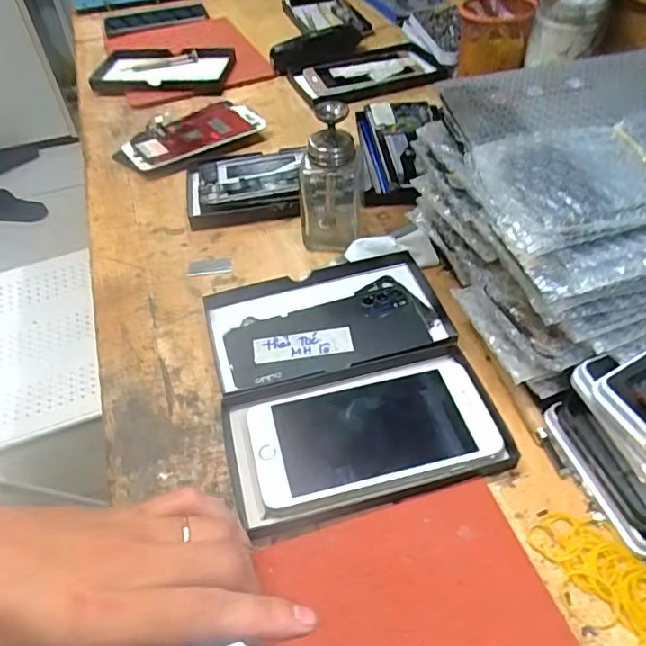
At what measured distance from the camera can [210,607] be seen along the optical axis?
230mm

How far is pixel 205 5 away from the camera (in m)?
0.905

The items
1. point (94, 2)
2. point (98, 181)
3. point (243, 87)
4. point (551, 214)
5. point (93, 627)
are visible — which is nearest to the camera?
point (93, 627)

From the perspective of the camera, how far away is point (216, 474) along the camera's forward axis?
0.357m

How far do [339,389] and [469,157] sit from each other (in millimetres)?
174

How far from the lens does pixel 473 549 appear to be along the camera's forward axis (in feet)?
1.024

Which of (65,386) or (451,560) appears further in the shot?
(65,386)

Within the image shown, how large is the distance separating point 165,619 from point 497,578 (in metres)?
0.178

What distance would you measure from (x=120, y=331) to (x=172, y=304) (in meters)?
0.047

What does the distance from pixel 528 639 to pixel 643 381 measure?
15.0 cm

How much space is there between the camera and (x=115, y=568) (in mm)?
240

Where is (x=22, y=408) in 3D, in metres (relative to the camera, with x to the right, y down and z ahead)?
(-0.413, 0.117, 0.758)

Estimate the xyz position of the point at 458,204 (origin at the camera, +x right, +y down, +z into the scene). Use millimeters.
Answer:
(90, -79, 366)

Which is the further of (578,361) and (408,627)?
(578,361)

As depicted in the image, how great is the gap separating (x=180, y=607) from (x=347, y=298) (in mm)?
278

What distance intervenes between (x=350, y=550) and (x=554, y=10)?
0.525 meters

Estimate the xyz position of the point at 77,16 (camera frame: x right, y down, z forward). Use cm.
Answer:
(-40.2, -50.3, 90.3)

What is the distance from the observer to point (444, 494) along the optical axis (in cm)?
33.3

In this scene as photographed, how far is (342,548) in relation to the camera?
31.5 cm

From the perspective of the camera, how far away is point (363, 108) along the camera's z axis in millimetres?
636

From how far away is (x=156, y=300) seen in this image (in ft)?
1.530

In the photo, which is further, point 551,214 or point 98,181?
point 98,181

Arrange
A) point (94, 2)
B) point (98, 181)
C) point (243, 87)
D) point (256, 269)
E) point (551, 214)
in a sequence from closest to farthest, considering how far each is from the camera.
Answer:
point (551, 214) → point (256, 269) → point (98, 181) → point (243, 87) → point (94, 2)
